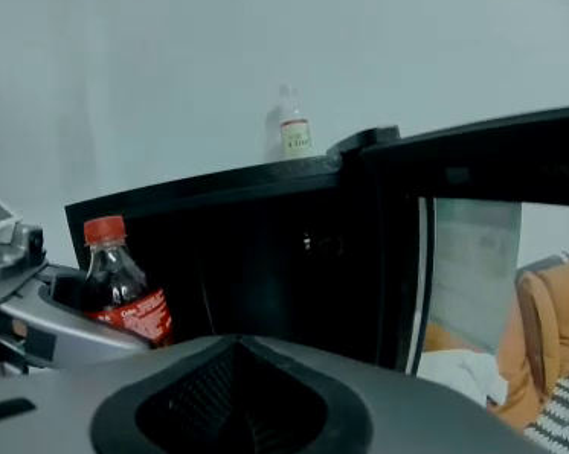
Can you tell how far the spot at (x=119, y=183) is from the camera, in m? 0.510 m
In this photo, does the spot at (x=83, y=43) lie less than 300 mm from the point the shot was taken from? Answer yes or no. no
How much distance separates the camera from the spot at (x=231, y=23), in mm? 474 mm
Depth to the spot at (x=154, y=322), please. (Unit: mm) 130 mm
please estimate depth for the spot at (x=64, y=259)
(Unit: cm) 44.6 cm
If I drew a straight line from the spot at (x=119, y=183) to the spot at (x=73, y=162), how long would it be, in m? 0.166 m
